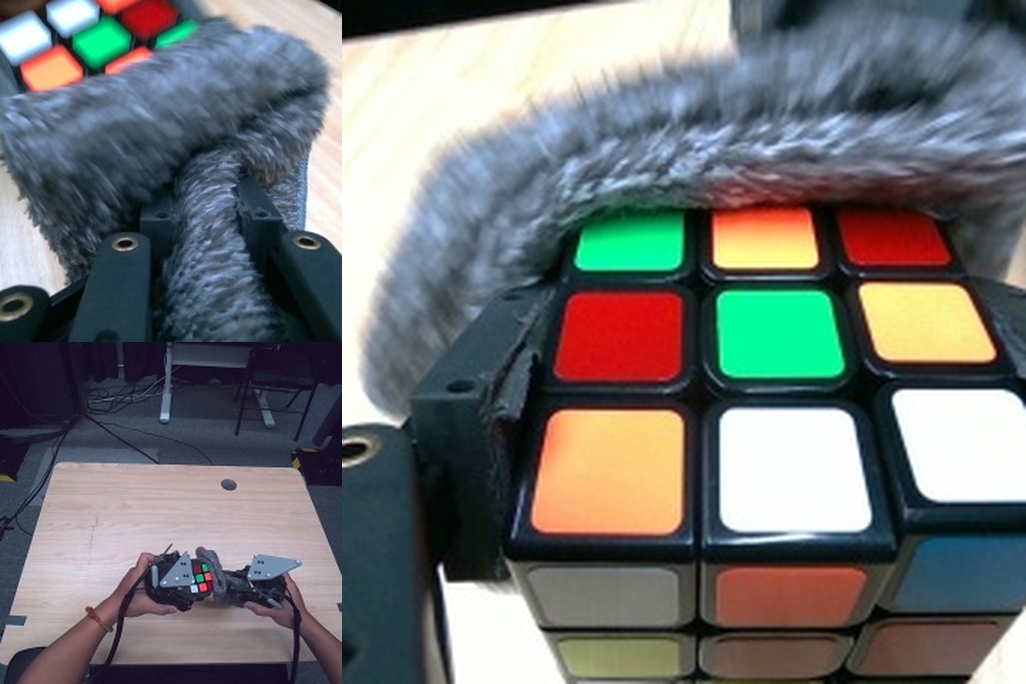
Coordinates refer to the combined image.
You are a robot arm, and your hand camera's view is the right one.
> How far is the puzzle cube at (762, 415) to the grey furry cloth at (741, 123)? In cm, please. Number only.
5.7
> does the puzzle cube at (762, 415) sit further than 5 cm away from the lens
Yes.
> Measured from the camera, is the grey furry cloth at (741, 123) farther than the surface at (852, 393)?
Yes.
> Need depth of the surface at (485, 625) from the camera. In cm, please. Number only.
21.1
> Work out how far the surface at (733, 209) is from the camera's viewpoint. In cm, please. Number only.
10.7
